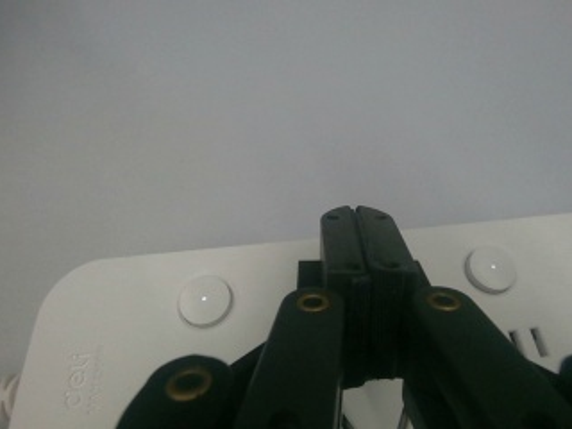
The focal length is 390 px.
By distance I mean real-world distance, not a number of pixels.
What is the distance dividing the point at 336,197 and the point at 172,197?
7.0 cm

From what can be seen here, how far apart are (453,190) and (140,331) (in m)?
0.134

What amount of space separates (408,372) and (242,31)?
0.693 ft

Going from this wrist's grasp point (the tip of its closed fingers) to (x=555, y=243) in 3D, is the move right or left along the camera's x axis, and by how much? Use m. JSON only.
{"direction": "right", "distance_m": 0.069}

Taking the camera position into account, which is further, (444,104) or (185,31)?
(185,31)

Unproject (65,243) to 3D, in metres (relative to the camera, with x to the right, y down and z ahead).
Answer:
(-0.087, 0.012, 0.159)

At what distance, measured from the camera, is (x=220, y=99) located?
7.81 inches

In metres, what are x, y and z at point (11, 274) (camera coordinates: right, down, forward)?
(-0.104, 0.023, 0.153)

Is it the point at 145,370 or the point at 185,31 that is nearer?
the point at 145,370

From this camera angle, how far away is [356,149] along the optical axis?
179 millimetres

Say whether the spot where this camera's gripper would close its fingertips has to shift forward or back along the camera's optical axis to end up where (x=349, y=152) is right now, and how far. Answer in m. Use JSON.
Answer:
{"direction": "forward", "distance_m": 0.067}

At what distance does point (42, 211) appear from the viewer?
16.7 centimetres

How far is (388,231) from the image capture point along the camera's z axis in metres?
0.087

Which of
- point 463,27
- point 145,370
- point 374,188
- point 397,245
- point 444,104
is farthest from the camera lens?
point 463,27

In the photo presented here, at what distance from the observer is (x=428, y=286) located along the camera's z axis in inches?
2.85

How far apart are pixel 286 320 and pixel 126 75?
0.620 feet

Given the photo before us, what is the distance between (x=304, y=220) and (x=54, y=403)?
100mm

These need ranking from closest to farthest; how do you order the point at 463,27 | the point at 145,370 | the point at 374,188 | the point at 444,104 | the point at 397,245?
the point at 397,245, the point at 145,370, the point at 374,188, the point at 444,104, the point at 463,27

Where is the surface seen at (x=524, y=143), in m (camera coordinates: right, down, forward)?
(0.114, -0.034, 0.178)

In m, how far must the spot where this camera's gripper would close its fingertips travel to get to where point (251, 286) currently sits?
0.030

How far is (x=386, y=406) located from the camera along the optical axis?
7.9cm

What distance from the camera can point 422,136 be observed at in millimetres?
182

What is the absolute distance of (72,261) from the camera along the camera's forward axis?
15.5cm

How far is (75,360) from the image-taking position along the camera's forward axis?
0.104 metres

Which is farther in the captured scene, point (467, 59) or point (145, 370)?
point (467, 59)

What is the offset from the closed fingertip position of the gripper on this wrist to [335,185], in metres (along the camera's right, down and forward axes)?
(0.006, -0.019, 0.058)

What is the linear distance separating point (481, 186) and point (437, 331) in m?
0.127
